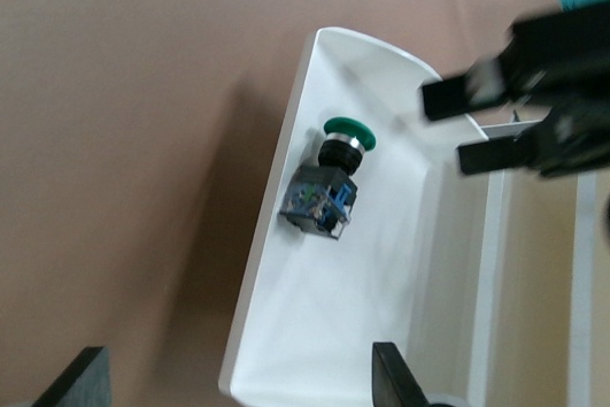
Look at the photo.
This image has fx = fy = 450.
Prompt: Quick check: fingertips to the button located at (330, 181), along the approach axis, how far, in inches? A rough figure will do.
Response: The button located at (330, 181): 5 inches.

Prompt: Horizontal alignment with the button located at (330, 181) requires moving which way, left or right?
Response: I'm going with right.

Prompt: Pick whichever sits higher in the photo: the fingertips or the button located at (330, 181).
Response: In the photo, the button located at (330, 181) appears higher than the fingertips.

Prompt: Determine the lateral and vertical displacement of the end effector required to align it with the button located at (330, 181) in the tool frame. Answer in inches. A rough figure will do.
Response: Go 2 inches right and 2 inches up.

